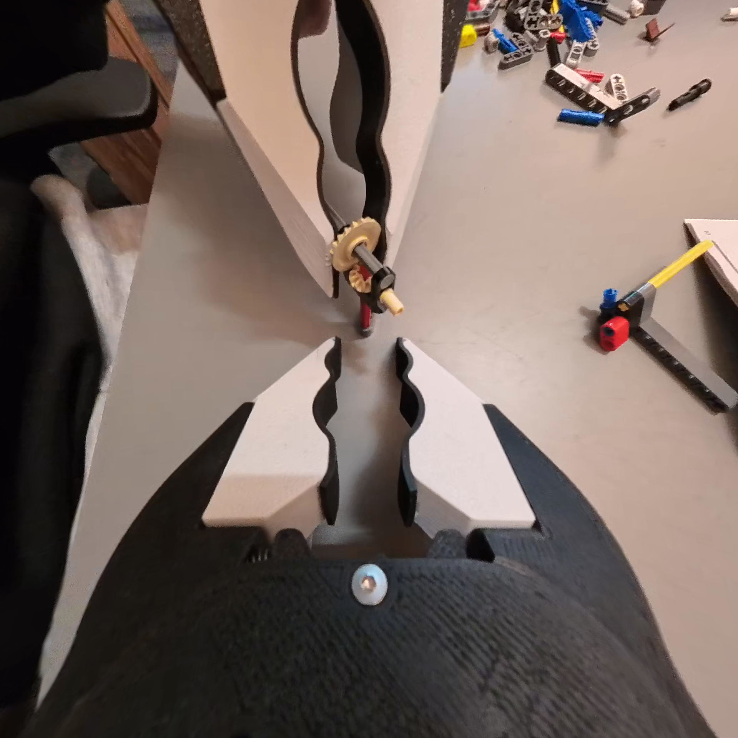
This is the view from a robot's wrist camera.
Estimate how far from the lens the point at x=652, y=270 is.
The point at x=652, y=270 sits about 16.0 centimetres away.
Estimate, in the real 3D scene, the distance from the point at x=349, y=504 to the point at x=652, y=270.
About 19.3 centimetres, straight-line.
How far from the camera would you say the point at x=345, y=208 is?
Its depth is about 18.2 centimetres.
